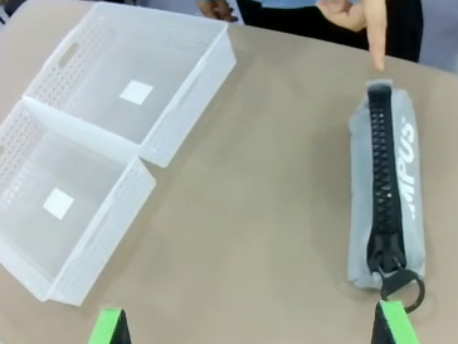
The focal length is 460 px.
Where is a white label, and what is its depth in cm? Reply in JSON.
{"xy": [136, 92], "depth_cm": 68.7}
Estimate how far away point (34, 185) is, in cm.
67.0
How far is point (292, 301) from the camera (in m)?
0.473
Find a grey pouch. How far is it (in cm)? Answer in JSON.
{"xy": [388, 243], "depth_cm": 38.6}
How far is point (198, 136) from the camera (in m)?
0.612
